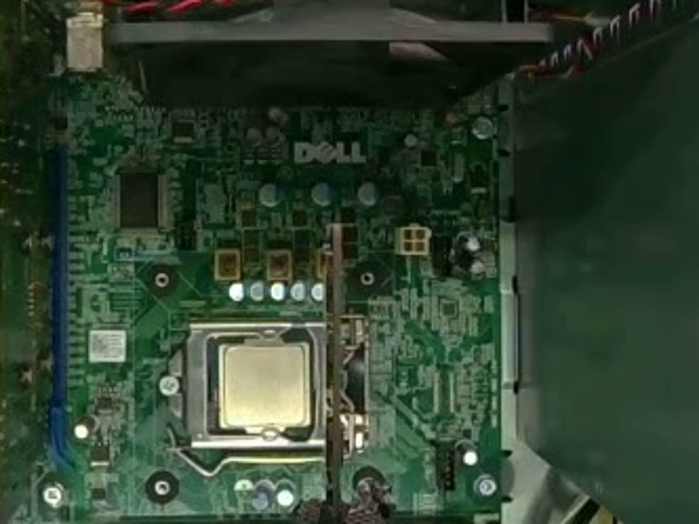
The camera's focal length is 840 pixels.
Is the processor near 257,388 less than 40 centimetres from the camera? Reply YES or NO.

YES

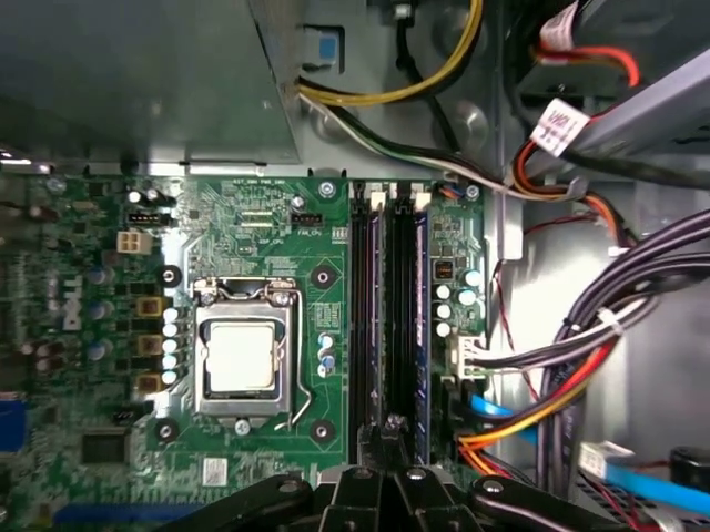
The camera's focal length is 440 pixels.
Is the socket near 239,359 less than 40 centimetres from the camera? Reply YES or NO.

YES

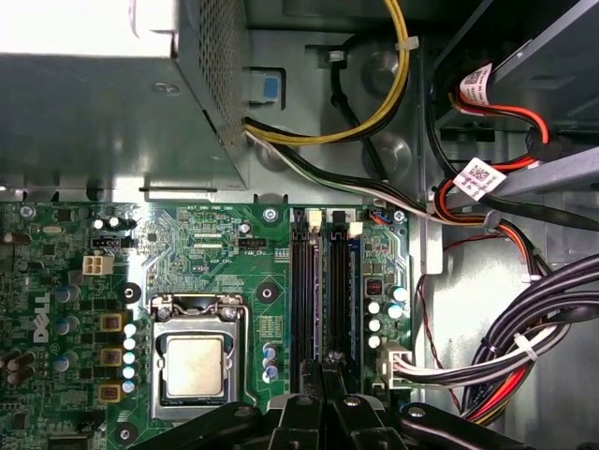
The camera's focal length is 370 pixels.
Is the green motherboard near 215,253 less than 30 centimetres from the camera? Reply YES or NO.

YES

